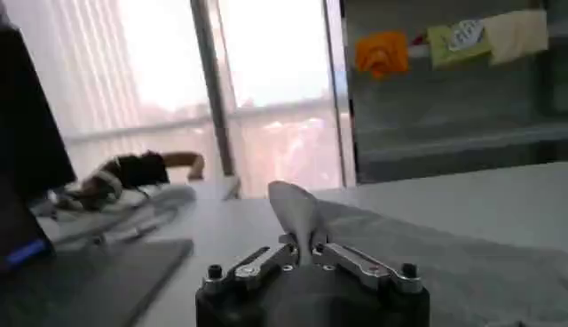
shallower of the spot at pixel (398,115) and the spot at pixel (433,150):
The spot at pixel (433,150).
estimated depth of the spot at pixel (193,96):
1.8 meters.
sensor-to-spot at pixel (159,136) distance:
1.9 meters.
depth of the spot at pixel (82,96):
1.8 meters.
